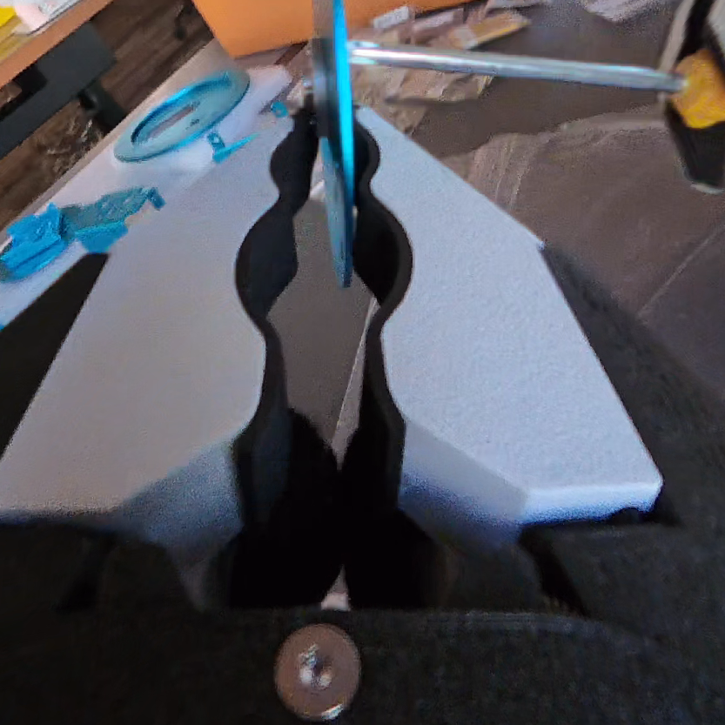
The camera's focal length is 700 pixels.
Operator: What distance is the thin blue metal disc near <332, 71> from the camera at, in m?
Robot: about 0.108 meters
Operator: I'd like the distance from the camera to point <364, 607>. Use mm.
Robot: about 243 millimeters
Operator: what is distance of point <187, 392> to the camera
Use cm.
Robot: about 7.8 centimeters
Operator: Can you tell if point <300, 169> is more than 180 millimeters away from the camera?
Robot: no
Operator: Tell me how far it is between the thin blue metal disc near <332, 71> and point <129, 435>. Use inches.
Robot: about 2.7 inches
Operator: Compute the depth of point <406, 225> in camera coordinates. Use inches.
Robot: about 3.9 inches
